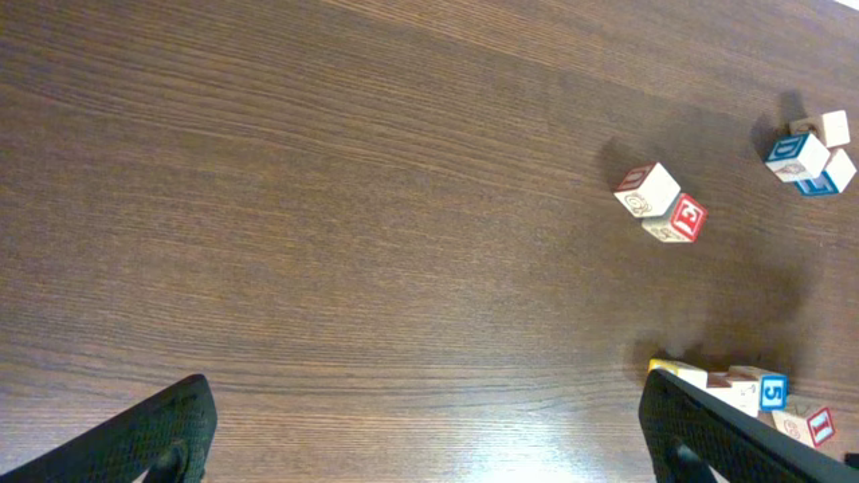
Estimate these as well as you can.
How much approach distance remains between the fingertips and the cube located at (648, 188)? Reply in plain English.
Along where the gripper points, the separation between its tips and the cube located at (648, 188) is 251mm.
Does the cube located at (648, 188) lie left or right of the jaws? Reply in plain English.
Relative to my fingers, the cube located at (648, 188) is on my right.
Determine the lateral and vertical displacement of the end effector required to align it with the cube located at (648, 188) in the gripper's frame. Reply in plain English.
The in-plane displacement from the gripper axis to the cube located at (648, 188) amounts to 170mm to the right and 38mm down.
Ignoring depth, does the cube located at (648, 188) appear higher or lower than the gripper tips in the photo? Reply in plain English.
In the photo, the cube located at (648, 188) appears higher than the gripper tips.
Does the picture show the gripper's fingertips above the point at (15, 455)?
Yes.
